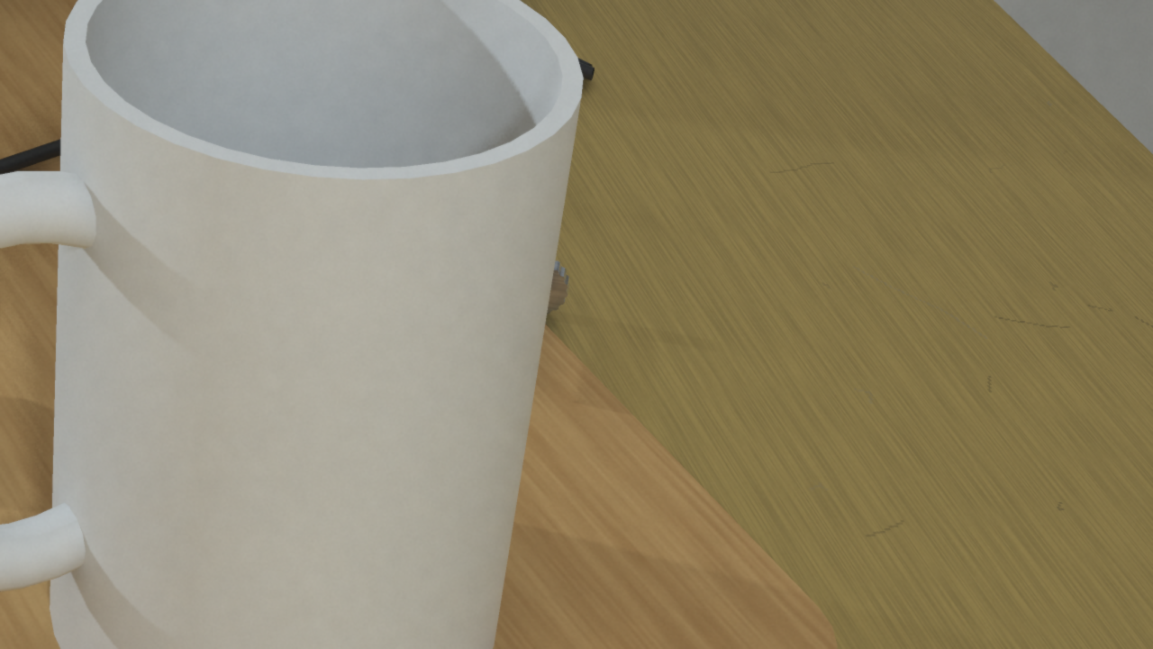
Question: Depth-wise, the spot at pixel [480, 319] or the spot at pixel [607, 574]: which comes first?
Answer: the spot at pixel [480, 319]

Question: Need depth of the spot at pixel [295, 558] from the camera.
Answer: 33.1cm

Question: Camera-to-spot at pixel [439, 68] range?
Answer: 36.2cm

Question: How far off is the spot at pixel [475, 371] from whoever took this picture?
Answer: 32.7cm

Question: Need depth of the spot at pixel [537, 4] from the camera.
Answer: 59.3cm

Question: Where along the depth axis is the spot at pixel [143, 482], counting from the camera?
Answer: 33.0cm

